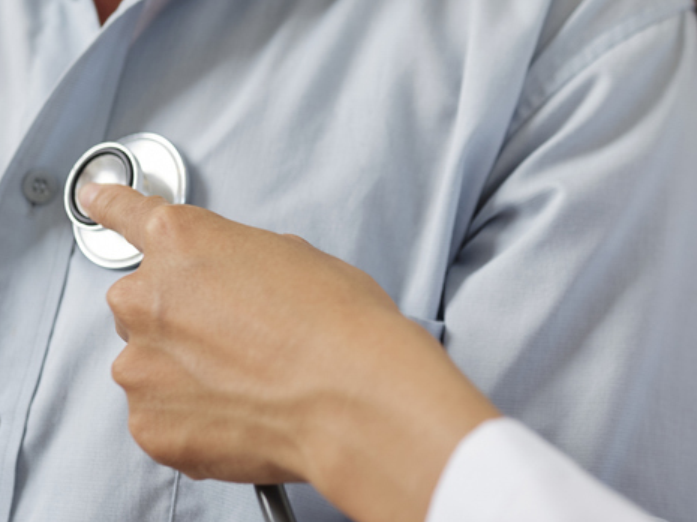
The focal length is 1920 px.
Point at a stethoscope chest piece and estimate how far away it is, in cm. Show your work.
Location: (126, 171)
Endpoints: (80, 252), (159, 135)
Span in pixels = sqrt((159 - 80)^2 + (252 - 135)^2) = 141 px
Real span ≈ 4.7 cm
Distance from the camera = focal length * real span / span in pixels = 1920 * 4.7 / 141 = 64.0 cm
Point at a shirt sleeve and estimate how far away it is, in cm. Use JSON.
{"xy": [630, 275], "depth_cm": 64.1}
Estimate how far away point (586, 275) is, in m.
0.633
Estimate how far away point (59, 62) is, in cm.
68.6
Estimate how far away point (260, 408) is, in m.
0.542
